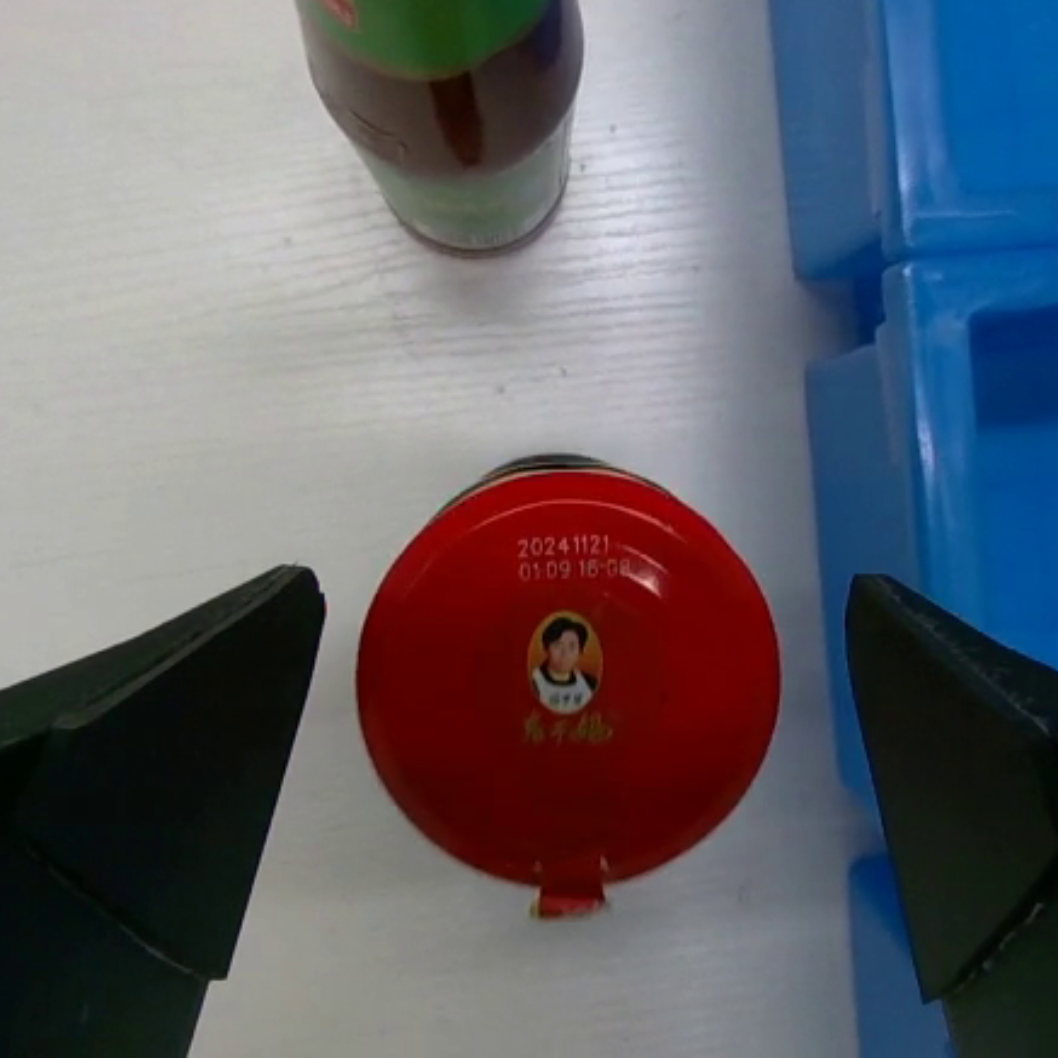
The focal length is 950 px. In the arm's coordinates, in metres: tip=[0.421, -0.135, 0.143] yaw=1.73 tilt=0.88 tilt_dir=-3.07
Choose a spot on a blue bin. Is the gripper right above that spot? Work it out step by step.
Blue bin: at (1042, 71)
Going straight down, the gripper lands at: (577, 593)
Gap right in the picture ≈ 0.146 m
Gap up in the picture ≈ 0.141 m
Picture right, in the arm's axes = (cos(yaw), sin(yaw)) = (cos(1.73), sin(1.73)) = (-0.159, 0.987)
Picture up, in the arm's axes = (-sin(yaw), cos(yaw)) = (-0.987, -0.159)
Move = gap right × picture right + gap up × picture up = 0.146 × (-0.159, 0.987) + 0.141 × (-0.987, -0.159) = (-0.162, 0.122) m
New position = tip + move = (0.421, -0.135) + (-0.162, 0.122) = (0.259, -0.013) m
Length of the move = √((-0.162)² + 0.122²) = 0.203 m
Lined up (within 0.02 m)? 0.203 ≥ 0.02, so no
